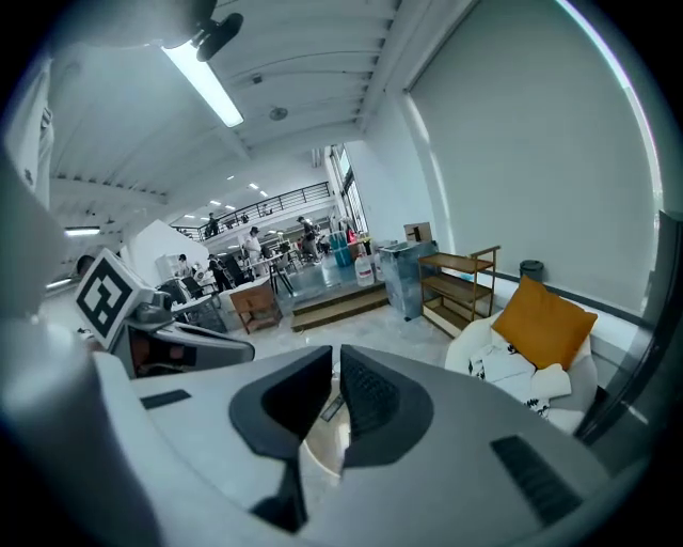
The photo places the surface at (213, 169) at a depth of 2.04 m.
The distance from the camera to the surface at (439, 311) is 1.55 m.
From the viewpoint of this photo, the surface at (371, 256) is 2.94 m away.
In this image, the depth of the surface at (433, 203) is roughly 1.52 m.
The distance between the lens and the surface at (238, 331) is 2.58 m.
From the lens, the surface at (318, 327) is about 2.13 m away.
